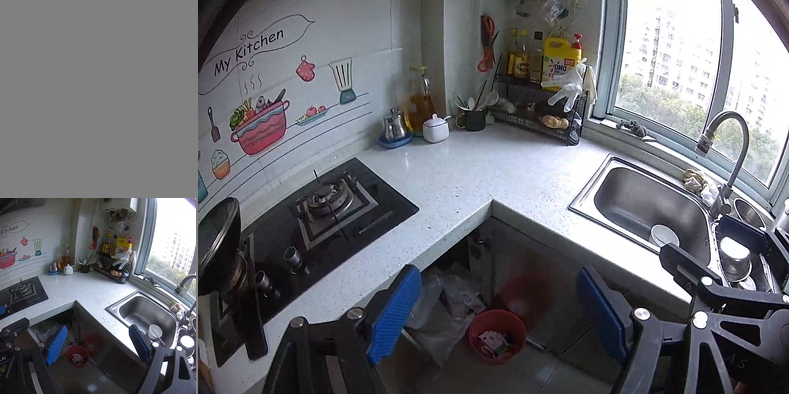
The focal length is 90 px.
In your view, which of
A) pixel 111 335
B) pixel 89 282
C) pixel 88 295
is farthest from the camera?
pixel 89 282

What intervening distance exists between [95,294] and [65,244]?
0.65 m

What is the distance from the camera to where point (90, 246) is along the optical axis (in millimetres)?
796

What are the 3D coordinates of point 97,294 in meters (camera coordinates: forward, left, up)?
(0.602, 0.004, 0.012)

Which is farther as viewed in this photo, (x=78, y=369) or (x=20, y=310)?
(x=78, y=369)

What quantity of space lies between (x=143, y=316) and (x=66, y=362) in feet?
3.12

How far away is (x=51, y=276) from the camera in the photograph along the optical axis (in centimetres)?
75.8

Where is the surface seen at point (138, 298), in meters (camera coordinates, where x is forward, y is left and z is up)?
(0.670, -0.318, -0.019)

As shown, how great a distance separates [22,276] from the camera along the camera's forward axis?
650 mm

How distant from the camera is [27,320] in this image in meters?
0.10

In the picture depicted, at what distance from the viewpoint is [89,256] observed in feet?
2.97

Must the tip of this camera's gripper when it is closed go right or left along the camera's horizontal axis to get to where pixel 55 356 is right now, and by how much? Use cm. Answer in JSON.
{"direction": "left", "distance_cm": 4.2}

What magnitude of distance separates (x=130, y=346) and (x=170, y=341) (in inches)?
11.57

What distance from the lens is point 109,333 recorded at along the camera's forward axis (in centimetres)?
36.9

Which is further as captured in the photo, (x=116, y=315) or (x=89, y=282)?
(x=89, y=282)

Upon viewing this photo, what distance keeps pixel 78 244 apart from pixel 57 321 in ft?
2.44

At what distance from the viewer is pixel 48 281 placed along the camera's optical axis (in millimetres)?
672

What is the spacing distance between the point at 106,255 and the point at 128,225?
0.39m

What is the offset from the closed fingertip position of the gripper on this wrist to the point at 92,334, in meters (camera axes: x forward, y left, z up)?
(0.408, 0.033, -0.197)

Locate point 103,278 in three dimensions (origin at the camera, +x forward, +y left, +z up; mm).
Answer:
(832, -49, 164)

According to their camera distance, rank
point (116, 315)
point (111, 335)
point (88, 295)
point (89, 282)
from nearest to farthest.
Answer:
point (111, 335)
point (116, 315)
point (88, 295)
point (89, 282)

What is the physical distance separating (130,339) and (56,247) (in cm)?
96.5

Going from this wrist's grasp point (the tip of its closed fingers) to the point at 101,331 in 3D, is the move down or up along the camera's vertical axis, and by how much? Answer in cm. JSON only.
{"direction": "down", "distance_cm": 12.1}

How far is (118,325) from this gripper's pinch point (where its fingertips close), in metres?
0.30

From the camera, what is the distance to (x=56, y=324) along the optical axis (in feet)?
2.10

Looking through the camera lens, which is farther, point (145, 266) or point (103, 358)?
point (145, 266)

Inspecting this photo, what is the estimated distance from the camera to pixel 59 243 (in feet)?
2.48
